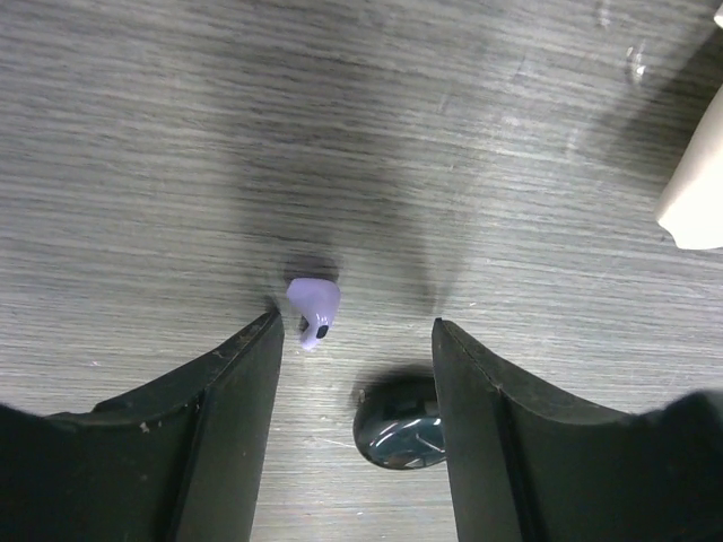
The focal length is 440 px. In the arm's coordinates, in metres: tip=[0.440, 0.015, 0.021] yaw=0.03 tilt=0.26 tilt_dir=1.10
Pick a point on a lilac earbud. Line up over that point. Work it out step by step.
Lilac earbud: pixel (314, 296)
Where the gripper would land: (353, 317)
Gap right in the image ≈ -0.014 m
Gap up in the image ≈ 0.015 m
Image right, in the arm's axes = (cos(yaw), sin(yaw)) = (cos(0.03), sin(0.03)) = (1.000, 0.030)
Image up, in the arm's axes = (-sin(yaw), cos(yaw)) = (-0.030, 1.000)
Move = gap right × image right + gap up × image up = -0.014 × (1.000, 0.030) + 0.015 × (-0.030, 1.000) = (-0.014, 0.015) m
Target = tip + move = (0.440, 0.015) + (-0.014, 0.015) = (0.426, 0.030) m
Distance to move = √((-0.014)² + 0.015²) = 0.021 m
Lined up already (within 0.02 m)? 0.021 ≥ 0.02, so no
